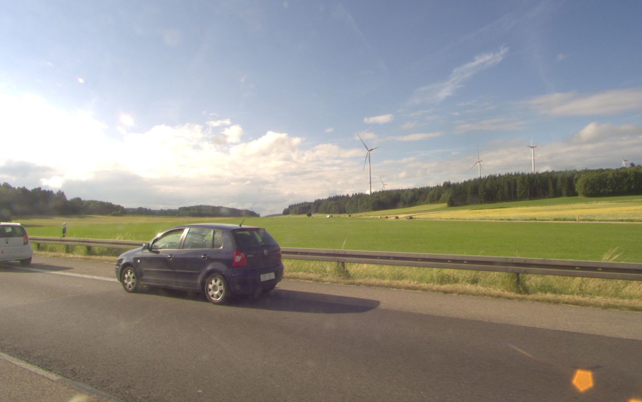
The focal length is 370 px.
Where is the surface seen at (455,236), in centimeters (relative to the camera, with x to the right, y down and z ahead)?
(2021, 514, 5681)

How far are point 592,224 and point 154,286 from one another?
292ft

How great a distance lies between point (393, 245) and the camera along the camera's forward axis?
42412 mm

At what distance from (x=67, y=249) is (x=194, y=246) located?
12683 millimetres

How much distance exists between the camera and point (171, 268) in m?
7.21

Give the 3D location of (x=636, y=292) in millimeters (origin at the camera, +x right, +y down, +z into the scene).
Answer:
(8430, 2369, 10127)

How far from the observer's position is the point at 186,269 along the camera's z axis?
6.98m

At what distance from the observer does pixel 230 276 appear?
21.3 feet

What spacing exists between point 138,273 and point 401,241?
143ft

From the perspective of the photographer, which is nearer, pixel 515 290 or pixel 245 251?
pixel 245 251

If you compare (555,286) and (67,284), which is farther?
(555,286)

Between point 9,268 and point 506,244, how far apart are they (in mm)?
41127

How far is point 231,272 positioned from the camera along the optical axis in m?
6.55

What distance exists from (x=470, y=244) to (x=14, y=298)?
40528 millimetres

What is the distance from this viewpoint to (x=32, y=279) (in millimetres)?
9432

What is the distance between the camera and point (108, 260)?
1381 cm

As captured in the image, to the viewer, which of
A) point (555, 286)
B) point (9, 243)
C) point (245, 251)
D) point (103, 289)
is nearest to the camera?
point (245, 251)

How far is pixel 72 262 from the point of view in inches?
526

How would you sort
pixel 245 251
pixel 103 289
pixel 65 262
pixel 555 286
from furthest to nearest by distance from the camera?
pixel 65 262 → pixel 555 286 → pixel 103 289 → pixel 245 251

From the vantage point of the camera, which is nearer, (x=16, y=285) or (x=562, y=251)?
(x=16, y=285)

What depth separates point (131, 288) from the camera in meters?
7.75

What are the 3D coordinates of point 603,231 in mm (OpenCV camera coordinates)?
(43430, 4517, 58620)

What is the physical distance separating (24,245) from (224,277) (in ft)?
33.4
